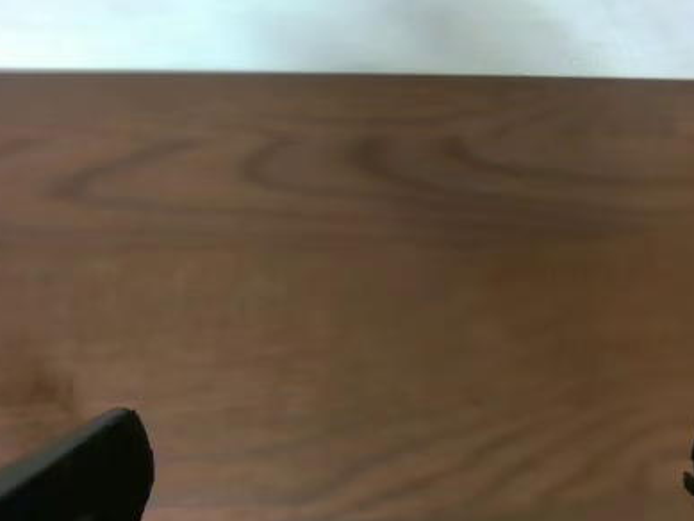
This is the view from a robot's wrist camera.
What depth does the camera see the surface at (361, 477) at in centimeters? 39.6 cm
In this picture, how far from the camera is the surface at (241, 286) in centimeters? 43.7 cm
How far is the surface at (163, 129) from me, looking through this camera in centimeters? 47.6 cm
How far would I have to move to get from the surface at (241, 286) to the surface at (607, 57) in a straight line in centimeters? 35.8 cm
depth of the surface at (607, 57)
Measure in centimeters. 47.0 cm
